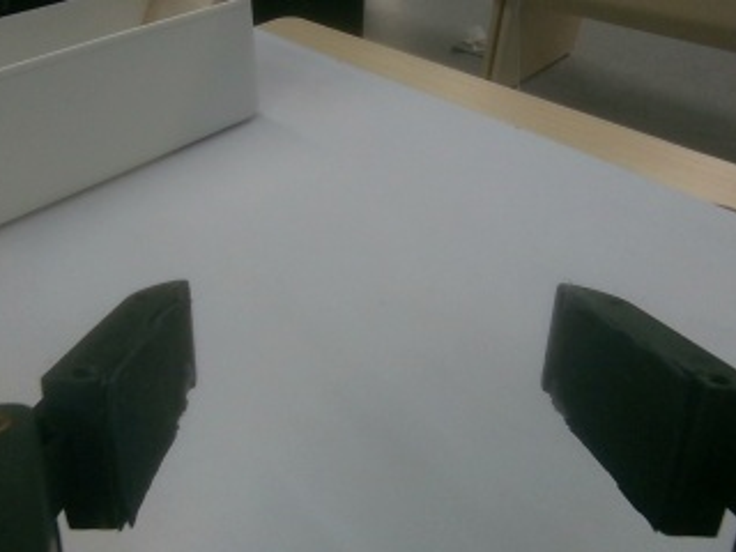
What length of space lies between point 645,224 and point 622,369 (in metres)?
0.28

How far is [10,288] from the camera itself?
271 millimetres

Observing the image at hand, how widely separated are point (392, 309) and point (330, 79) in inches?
11.08

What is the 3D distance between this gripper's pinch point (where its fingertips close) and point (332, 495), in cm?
12.0

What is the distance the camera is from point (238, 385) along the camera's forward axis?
0.23m

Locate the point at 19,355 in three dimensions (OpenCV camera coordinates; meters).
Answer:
(-0.179, 0.041, 0.240)

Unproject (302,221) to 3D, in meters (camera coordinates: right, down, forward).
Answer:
(-0.042, -0.035, 0.317)

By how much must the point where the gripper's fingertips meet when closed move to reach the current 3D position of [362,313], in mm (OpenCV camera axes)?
(-2, 13, 153)

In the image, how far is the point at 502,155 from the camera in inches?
14.77

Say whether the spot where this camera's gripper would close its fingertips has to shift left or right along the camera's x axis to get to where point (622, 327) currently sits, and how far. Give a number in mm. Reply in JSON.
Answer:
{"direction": "right", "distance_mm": 42}

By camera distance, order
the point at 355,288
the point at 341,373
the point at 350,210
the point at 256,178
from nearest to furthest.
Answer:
1. the point at 341,373
2. the point at 355,288
3. the point at 350,210
4. the point at 256,178

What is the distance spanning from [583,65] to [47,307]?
2282 mm

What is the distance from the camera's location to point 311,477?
20.4cm

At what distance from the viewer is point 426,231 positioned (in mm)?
313

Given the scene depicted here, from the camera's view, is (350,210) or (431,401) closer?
(431,401)

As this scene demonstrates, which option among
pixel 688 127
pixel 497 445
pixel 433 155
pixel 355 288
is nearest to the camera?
pixel 497 445

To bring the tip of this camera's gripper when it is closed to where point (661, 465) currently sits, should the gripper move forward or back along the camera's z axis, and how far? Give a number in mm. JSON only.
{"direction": "back", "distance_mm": 38}

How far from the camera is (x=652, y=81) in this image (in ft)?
6.54

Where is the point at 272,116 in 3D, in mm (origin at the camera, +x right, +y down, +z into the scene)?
(-80, -134, 413)

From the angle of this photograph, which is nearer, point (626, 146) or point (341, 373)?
point (341, 373)

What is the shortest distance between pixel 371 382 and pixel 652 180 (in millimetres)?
251

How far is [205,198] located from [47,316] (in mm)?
124

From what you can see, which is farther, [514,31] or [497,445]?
[514,31]

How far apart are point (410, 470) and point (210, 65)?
0.30 m

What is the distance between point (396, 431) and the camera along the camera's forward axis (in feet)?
0.72

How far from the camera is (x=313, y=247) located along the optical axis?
0.989 ft

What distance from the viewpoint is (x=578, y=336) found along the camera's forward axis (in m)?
0.09
